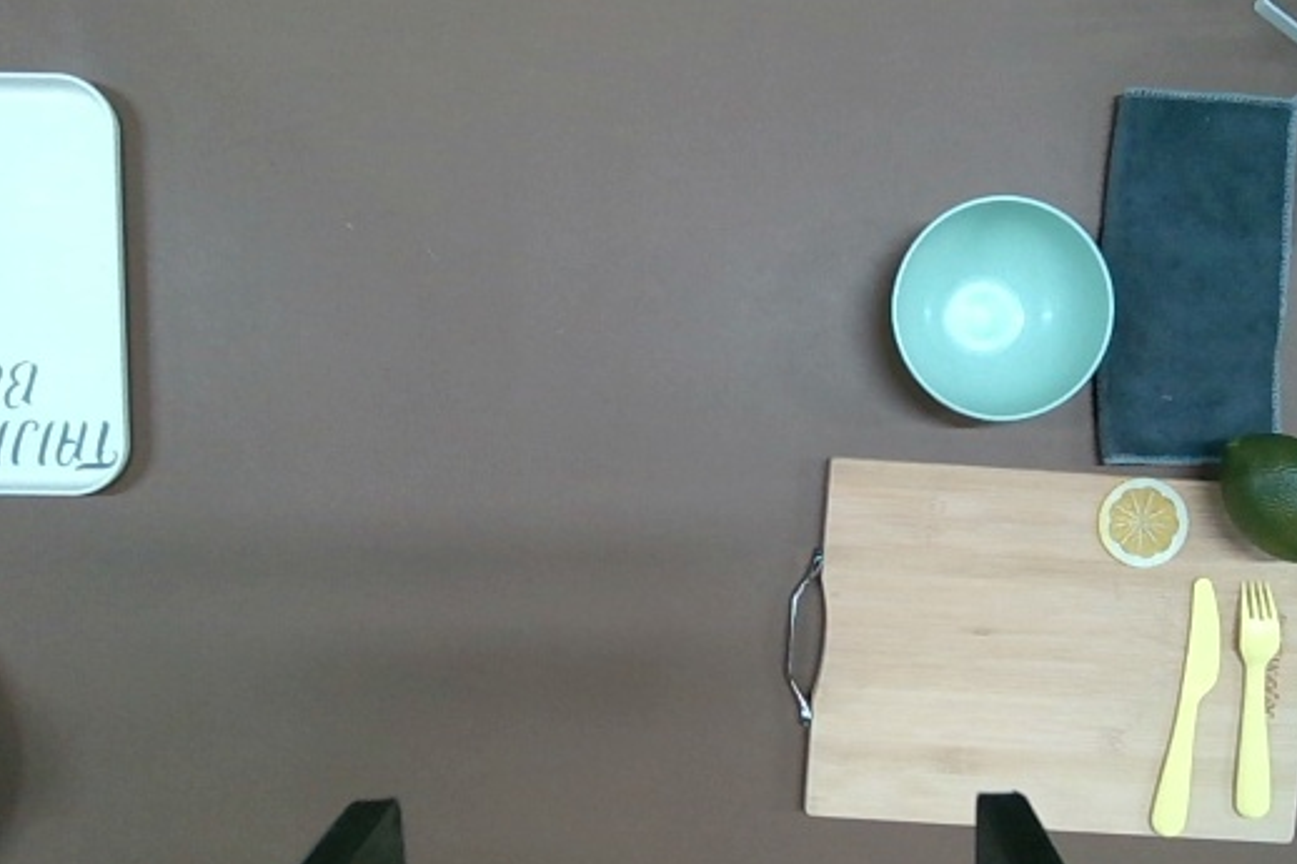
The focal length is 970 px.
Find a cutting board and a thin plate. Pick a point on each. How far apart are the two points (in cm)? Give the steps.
Cutting board: pixel (997, 654), depth ≈ 62.5 cm
Thin plate: pixel (36, 164), depth ≈ 60.8 cm
Offset across the image ≈ 68.8 cm
Depth offset = 62.5 - 60.8 = 1.7 cm
Distance = sqrt(offset across the image^2 + depth offset^2) = sqrt(68.8^2 + 1.7^2) = 68.8 cm
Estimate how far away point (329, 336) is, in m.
0.62
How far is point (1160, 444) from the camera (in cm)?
62.2
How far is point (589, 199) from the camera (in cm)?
61.5
